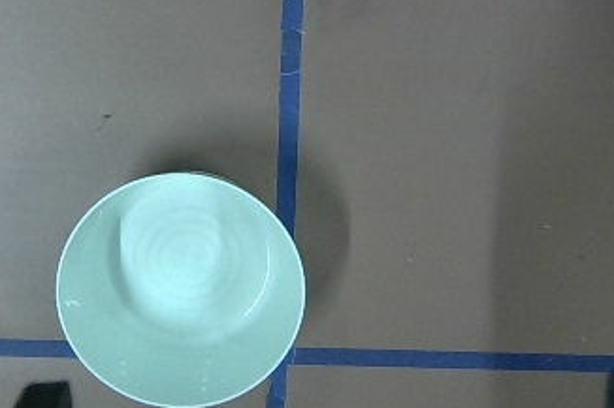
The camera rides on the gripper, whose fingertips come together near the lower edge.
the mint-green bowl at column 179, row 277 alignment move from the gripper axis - left by 6 centimetres, down by 7 centimetres
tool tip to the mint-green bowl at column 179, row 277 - 31 centimetres
